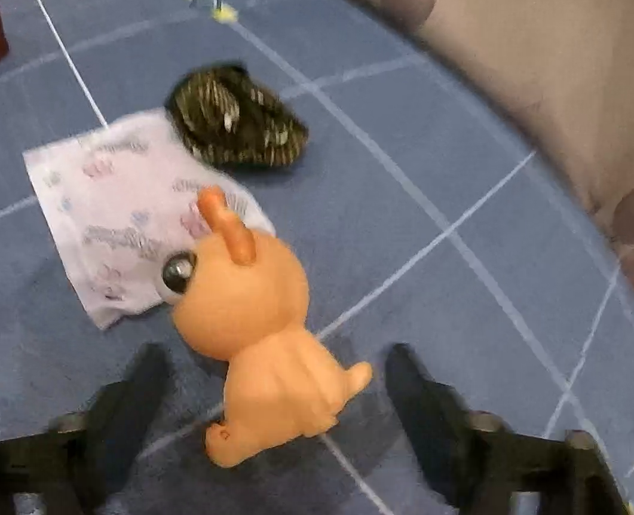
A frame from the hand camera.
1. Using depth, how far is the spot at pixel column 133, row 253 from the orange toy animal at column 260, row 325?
6.4 centimetres
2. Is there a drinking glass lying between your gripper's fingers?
No, there isn't.
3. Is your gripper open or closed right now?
It is open.
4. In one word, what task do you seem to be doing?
Grasping
